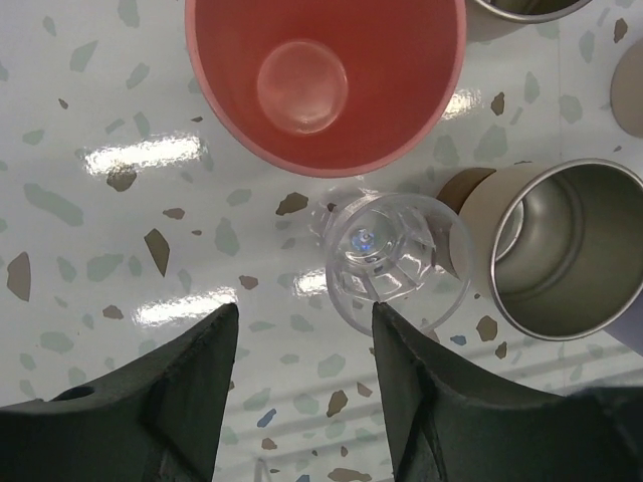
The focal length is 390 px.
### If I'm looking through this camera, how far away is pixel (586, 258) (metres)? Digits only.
0.196

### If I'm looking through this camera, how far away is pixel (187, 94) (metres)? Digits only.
0.200

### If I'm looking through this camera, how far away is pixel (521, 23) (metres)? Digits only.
0.135

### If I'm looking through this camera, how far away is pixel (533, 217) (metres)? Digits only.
0.235

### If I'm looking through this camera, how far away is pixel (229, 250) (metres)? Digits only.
0.222

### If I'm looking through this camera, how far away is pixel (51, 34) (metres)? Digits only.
0.186

